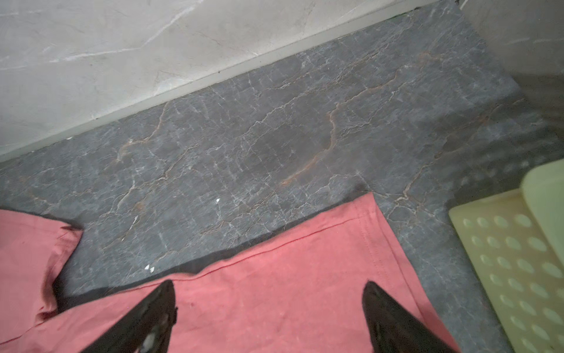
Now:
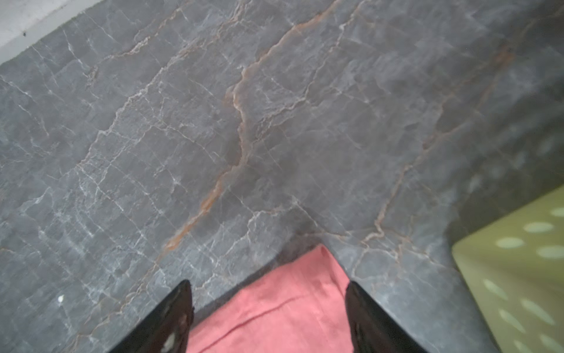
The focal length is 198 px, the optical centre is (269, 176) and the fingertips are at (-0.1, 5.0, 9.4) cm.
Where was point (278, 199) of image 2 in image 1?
[348, 170]
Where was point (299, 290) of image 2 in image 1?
[356, 213]
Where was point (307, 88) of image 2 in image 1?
[371, 118]
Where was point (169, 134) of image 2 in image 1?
[293, 128]
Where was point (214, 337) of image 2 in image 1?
[303, 233]
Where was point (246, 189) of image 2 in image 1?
[330, 162]
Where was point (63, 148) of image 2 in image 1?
[236, 126]
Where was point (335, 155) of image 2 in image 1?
[383, 153]
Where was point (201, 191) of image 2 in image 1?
[305, 158]
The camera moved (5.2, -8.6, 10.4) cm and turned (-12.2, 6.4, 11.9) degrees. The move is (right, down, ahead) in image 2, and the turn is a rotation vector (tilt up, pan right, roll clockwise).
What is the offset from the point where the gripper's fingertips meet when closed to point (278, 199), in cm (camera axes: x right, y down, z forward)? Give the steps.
Same point in image 1: (348, 170)
Lens distortion: small
Without the rotation = (348, 170) rotated by (12.2, -6.4, -11.9) degrees = (319, 114)
Shift in y = 114 - 199 = -85 px
Pixels from centre = 114 - 176 = -62 px
Depth = (focal length * move down - pixels from centre * move ahead) / shift = (198 * (-8.6) - (-62) * 10.4) / (-85) = (-1702.8 - (-644.8)) / (-85) = -1058 / (-85) = 12.4 cm
Right of the camera = (x - centre x) * depth / focal length = (278 - 269) * 12.4 / 198 = 0.6 cm
Down from the camera = (y - centre y) * depth / focal length = (199 - 176) * 12.4 / 198 = 1.4 cm
Offset = (right, down, depth) - fingertips = (0.6, 1.4, 12.4) - (-0.1, 5.0, 9.4) = (0.7, -3.6, 3.0) cm
If I closed now, would that point be between the fingertips? no
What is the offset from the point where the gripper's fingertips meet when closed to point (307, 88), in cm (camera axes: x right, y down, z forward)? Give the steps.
Same point in image 1: (371, 118)
Lens distortion: small
Without the rotation = (371, 118) rotated by (12.2, -6.4, -11.9) degrees = (334, 53)
Shift in y = 53 - 88 = -35 px
Pixels from centre = 53 - 176 = -123 px
Depth = (focal length * move down - pixels from centre * move ahead) / shift = (198 * (-8.6) - (-123) * 10.4) / (-35) = (-1702.8 - (-1279.2)) / (-35) = -423.6 / (-35) = 12.1 cm
Right of the camera: about 2.3 cm
Down from the camera: about -5.0 cm
Offset = (right, down, depth) - fingertips = (2.3, -5.0, 12.1) - (-0.1, 5.0, 9.4) = (2.4, -10.0, 2.7) cm
If I closed now, would that point be between the fingertips? no
